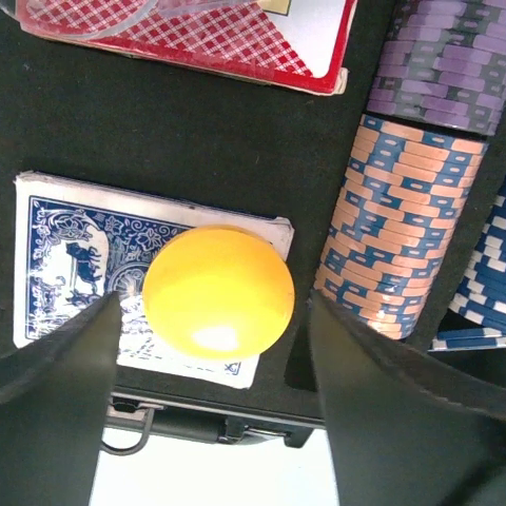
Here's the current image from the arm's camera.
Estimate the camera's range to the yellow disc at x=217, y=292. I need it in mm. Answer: 137 mm
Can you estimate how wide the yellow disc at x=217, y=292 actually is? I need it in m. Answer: 0.048 m
